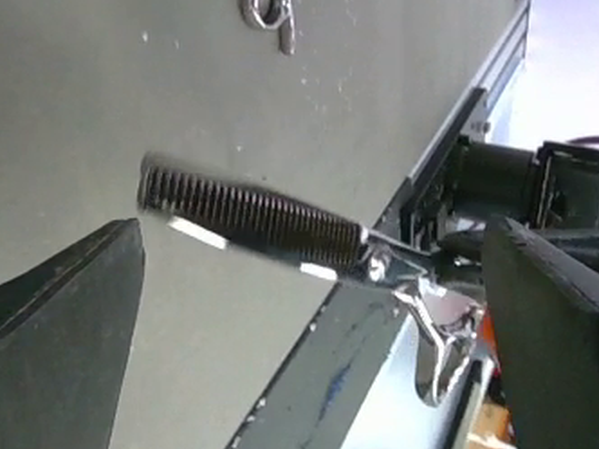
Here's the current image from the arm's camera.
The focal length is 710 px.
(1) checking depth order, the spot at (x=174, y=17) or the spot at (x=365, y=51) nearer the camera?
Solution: The spot at (x=174, y=17) is nearer the lens.
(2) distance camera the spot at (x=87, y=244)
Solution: Depth: 12.9 cm.
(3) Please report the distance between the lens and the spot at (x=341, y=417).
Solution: Looks like 44.4 cm.
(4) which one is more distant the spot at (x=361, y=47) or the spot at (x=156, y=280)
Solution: The spot at (x=361, y=47) is further away.
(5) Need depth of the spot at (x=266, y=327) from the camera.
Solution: Depth: 32.7 cm.
